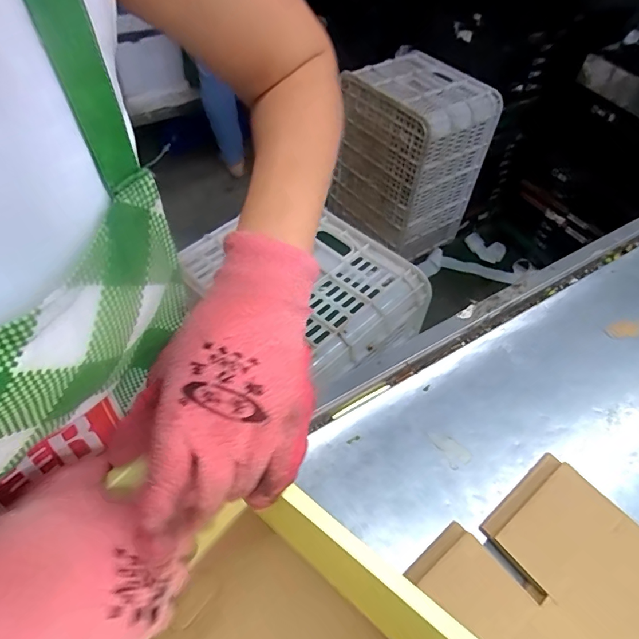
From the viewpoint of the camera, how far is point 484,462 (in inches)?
16.11

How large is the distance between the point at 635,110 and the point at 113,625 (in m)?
1.754

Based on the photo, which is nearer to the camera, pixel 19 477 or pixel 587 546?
pixel 19 477

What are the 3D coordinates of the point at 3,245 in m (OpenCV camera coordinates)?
(-0.098, -0.023, 0.141)

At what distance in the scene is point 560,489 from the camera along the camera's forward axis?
391 mm

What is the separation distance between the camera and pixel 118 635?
18.7cm

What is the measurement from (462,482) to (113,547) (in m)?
0.297

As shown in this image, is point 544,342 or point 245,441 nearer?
point 245,441

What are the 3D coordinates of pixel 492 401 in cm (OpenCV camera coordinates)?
(17.1, 8.1, 45.2)

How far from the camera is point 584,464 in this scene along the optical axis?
40.9 centimetres

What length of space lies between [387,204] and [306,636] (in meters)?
1.454

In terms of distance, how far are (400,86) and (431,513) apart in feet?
4.778

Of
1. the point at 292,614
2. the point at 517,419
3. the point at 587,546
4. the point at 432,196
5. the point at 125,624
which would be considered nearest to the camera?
the point at 125,624

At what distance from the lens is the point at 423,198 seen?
1563 millimetres

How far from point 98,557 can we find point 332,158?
24.5 centimetres

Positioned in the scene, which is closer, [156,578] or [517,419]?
[156,578]

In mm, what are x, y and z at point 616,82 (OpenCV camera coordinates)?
(968, -772, 1487)

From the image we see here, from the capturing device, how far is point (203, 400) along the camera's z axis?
0.660ft

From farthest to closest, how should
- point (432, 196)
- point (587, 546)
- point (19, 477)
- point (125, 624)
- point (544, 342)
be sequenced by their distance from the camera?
1. point (432, 196)
2. point (544, 342)
3. point (587, 546)
4. point (19, 477)
5. point (125, 624)

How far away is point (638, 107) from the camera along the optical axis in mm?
1363

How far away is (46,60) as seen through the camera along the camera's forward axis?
0.147 metres

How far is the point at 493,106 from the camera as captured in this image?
1.513 metres

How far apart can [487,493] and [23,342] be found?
0.375 meters
